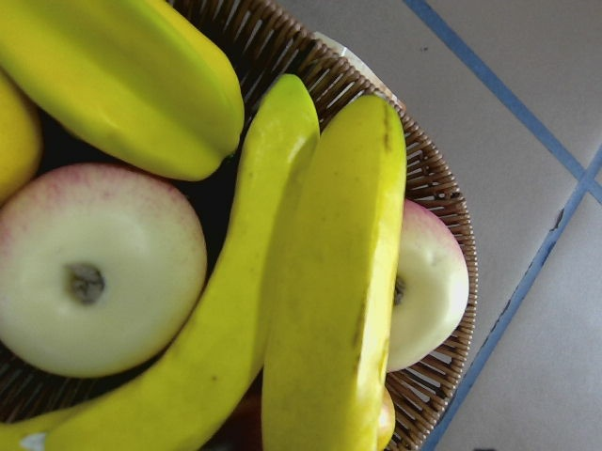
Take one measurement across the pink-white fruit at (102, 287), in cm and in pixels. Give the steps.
True size ≈ 7.4 cm
Endpoints: (102, 163), (102, 375)
Size in the image = 375 − 163 = 212 px
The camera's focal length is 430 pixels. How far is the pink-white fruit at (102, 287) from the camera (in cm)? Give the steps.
Distance from the camera = focal length × true size / size in the image = 430 × 7.4 / 212 = 15.0 cm
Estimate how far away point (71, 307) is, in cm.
14.0
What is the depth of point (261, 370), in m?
0.160
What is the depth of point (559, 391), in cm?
32.2
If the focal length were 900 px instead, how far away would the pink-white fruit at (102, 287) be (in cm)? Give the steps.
Distance from the camera = focal length × true size / size in the image = 900 × 7.4 / 212 = 31.4 cm
